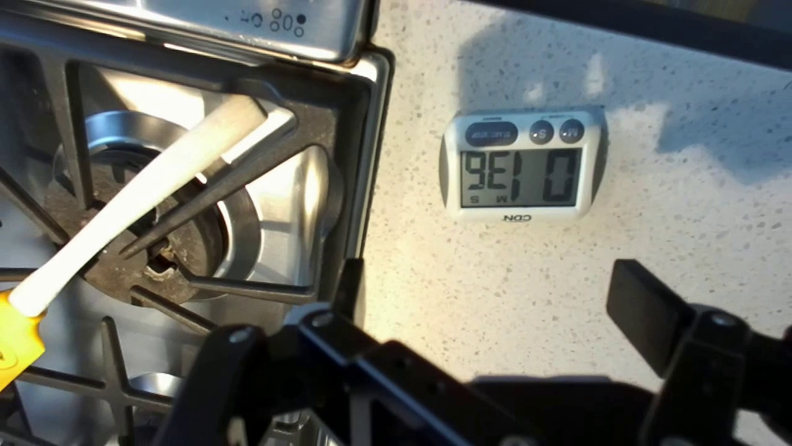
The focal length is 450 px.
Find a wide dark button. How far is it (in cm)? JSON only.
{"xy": [492, 134], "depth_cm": 23.1}
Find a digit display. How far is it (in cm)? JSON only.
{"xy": [520, 178], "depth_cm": 23.9}
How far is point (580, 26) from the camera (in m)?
0.218
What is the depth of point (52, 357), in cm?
35.0
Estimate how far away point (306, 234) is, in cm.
31.6
